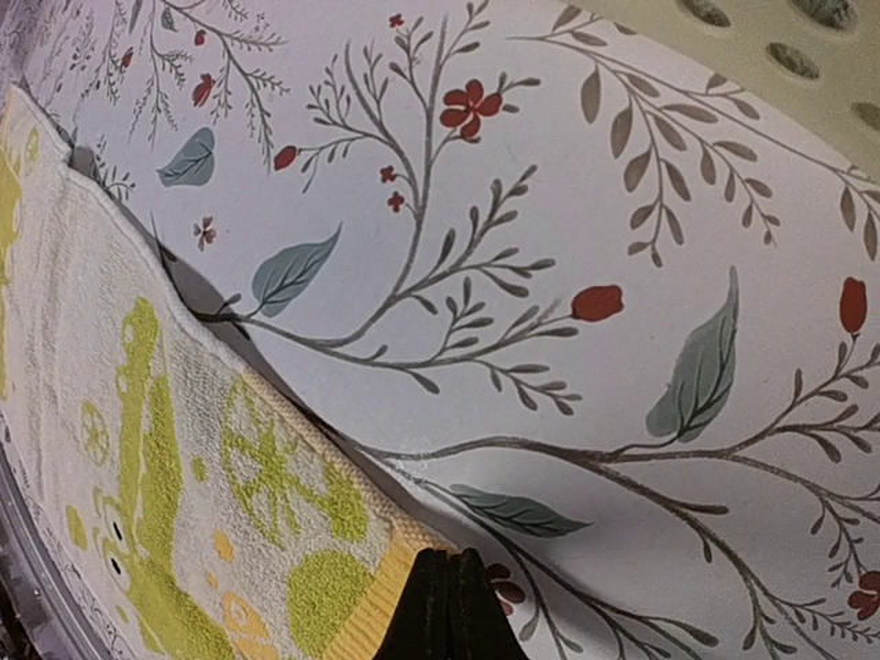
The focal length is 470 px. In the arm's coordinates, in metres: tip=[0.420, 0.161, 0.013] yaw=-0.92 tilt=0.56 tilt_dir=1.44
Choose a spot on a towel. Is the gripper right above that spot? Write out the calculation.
Towel: pixel (222, 532)
Going straight down, the gripper lands at: (458, 554)
Gap right in the image ≈ -0.084 m
Gap up in the image ≈ -0.016 m, after correcting for the viewing angle (in raw pixels, the point is above the landing spot)
Image right, in the arm's axes = (cos(yaw), sin(yaw)) = (cos(-0.92), sin(-0.92)) = (0.606, -0.796)
Image up, in the arm's axes = (-sin(yaw), cos(yaw)) = (0.796, 0.606)
Move = gap right × image right + gap up × image up = -0.084 × (0.606, -0.796) + (-0.016) × (0.796, 0.606) = (-0.064, 0.057) m
Target = tip + move = (0.420, 0.161) + (-0.064, 0.057) = (0.356, 0.218) m
Length of the move = √((-0.064)² + 0.057²) = 0.086 m
Lined up (within 0.02 m)? 0.086 ≥ 0.02, so no
